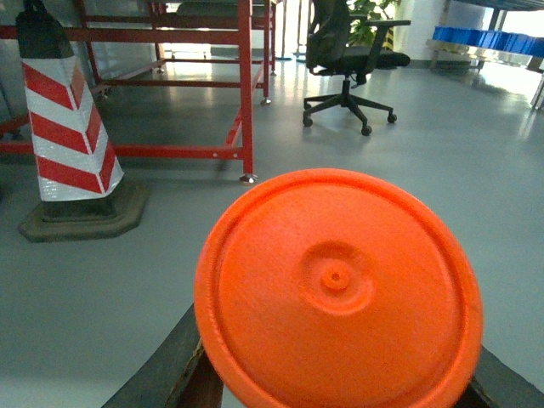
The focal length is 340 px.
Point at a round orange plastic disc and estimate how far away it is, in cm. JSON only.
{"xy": [337, 295], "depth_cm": 6.3}
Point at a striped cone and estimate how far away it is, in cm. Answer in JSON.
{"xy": [80, 173], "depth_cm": 107.1}
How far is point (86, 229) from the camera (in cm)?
108.7
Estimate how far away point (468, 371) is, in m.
0.060
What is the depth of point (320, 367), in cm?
6.1
